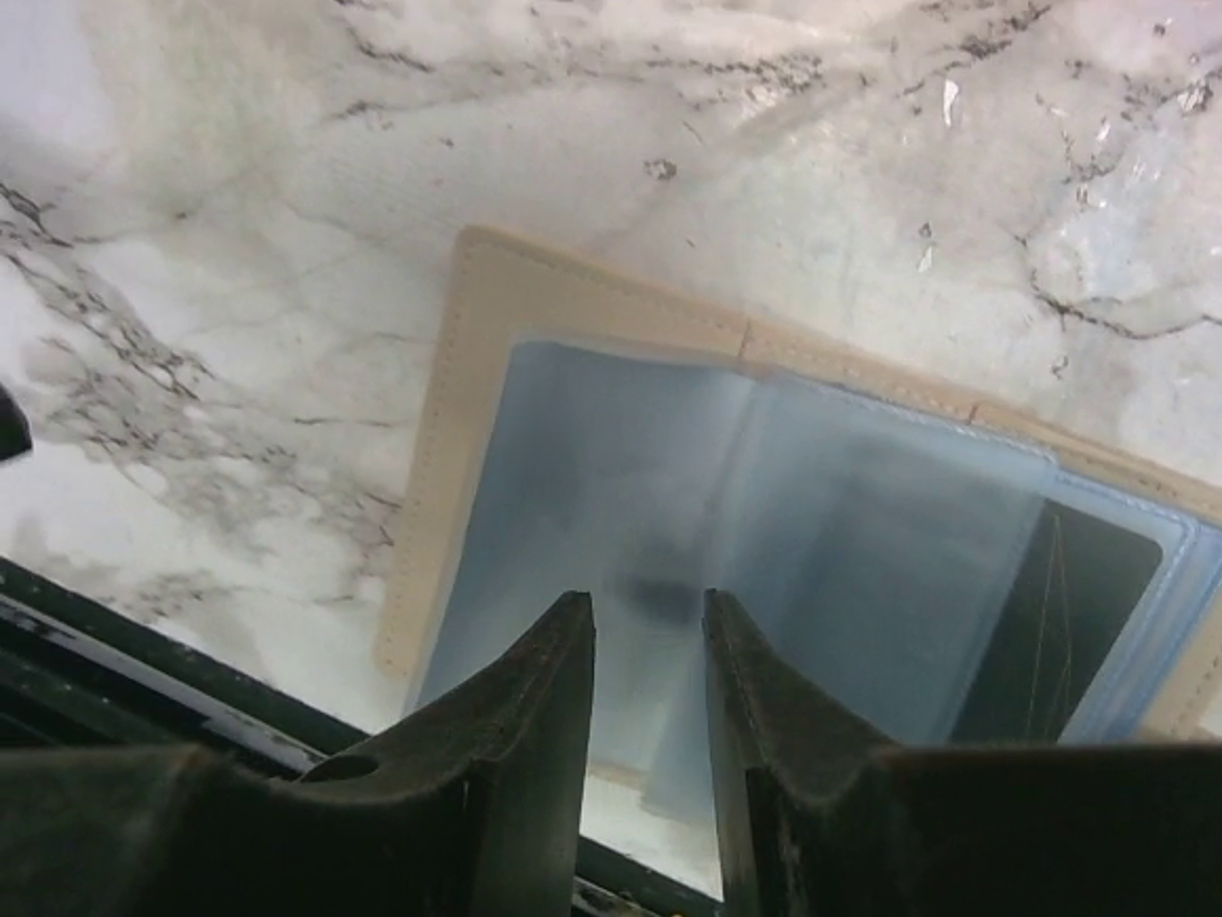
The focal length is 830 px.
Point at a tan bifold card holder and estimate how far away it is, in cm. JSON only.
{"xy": [976, 572], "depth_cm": 15.0}
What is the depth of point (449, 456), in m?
0.182
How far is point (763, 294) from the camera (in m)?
0.153
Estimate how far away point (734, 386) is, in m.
0.159
